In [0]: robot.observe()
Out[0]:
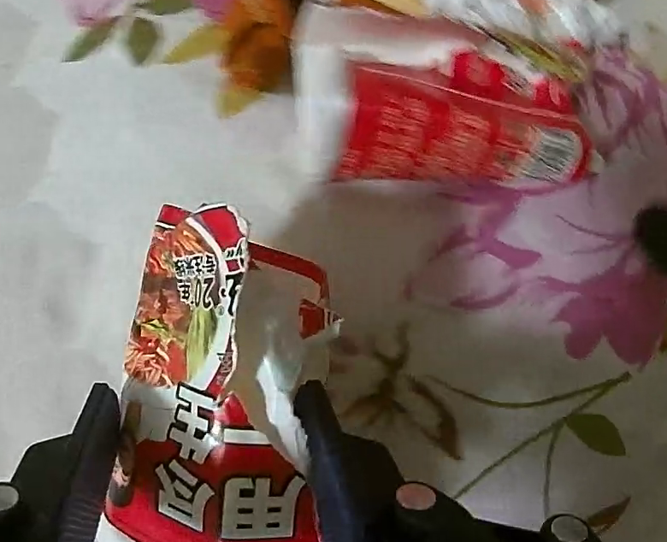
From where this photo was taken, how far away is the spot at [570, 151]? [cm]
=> It's about 15.1 cm away.
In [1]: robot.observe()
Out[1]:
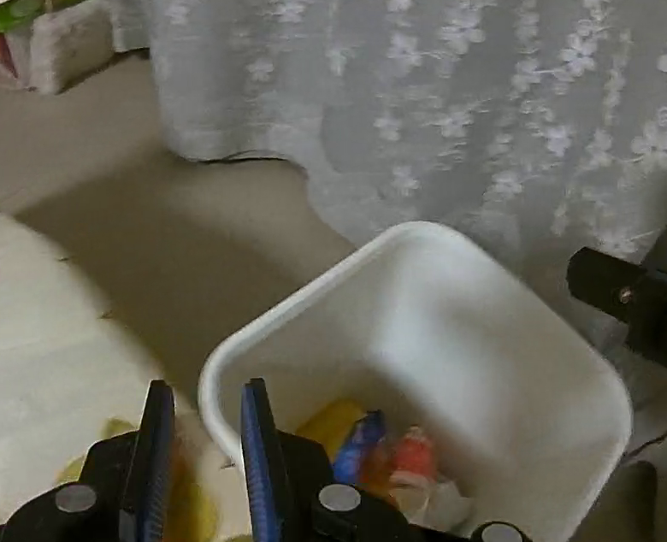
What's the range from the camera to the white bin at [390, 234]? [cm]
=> About 37.2 cm from the camera.
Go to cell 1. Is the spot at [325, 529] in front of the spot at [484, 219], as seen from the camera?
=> Yes
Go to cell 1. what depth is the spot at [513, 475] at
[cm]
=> It's 43.3 cm away.
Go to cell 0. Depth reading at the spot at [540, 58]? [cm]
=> It's about 17.0 cm away.
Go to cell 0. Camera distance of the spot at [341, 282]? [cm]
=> The spot at [341, 282] sits about 17.1 cm away.
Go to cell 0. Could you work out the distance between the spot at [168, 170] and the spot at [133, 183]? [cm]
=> About 1.4 cm apart.
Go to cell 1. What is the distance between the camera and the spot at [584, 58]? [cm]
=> I'd estimate 43.4 cm.
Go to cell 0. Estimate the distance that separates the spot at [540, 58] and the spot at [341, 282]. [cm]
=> That's roughly 10.9 cm.
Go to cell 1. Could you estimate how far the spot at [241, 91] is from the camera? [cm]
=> About 66.8 cm.
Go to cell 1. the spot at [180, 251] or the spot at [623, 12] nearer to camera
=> the spot at [623, 12]
